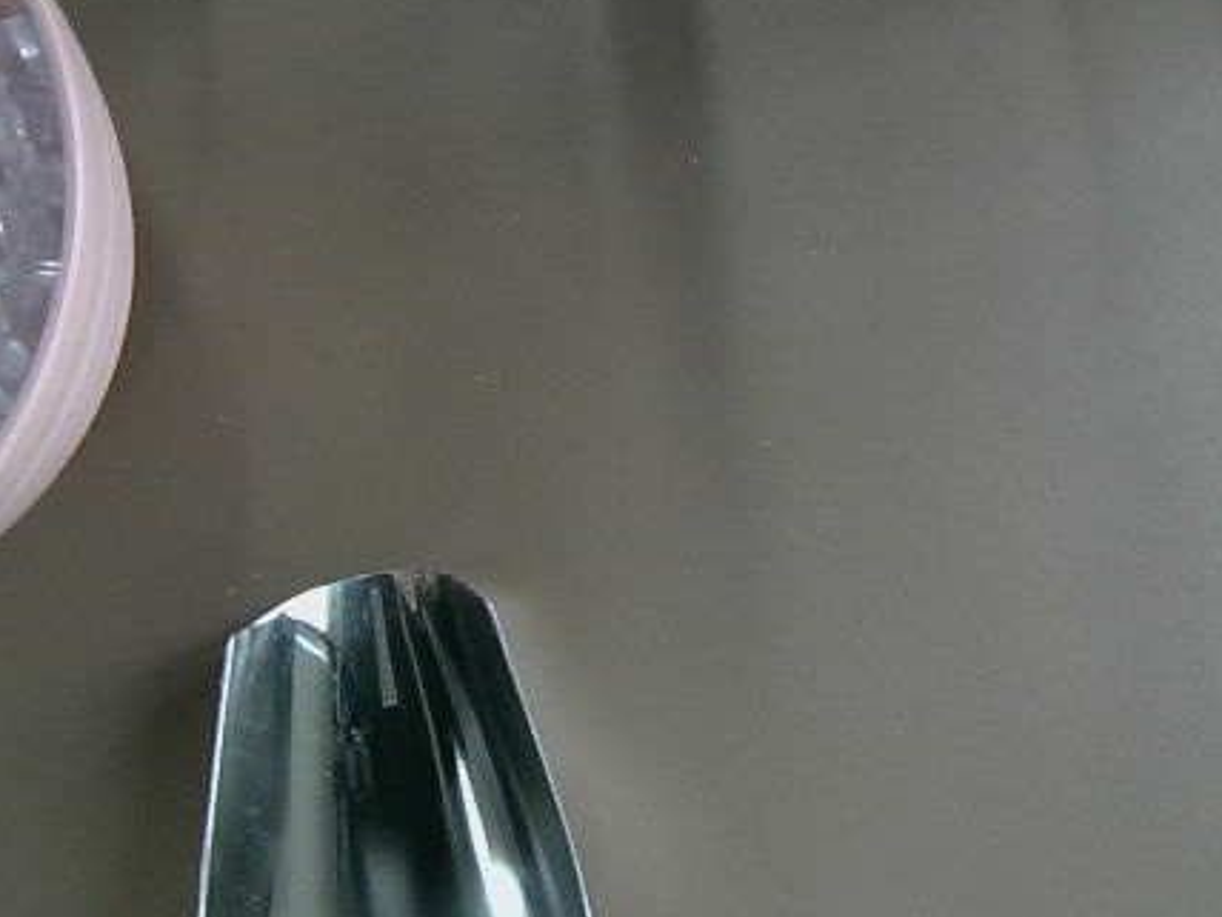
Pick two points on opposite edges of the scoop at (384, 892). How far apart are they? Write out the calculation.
Real size ≈ 9.4 cm
Edge pixels: (201, 892), (583, 892)
Size in the image = 583 - 201 = 382 px
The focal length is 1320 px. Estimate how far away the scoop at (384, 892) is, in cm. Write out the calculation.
Depth = focal length × real size / size in the image = 1320 × 9.4 / 382 = 32.5 cm
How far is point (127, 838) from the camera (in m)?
0.358
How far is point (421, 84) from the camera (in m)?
0.363
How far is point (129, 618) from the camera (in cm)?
36.0
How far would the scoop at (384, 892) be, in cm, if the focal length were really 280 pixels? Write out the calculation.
Depth = focal length × real size / size in the image = 280 × 9.4 / 382 = 6.9 cm
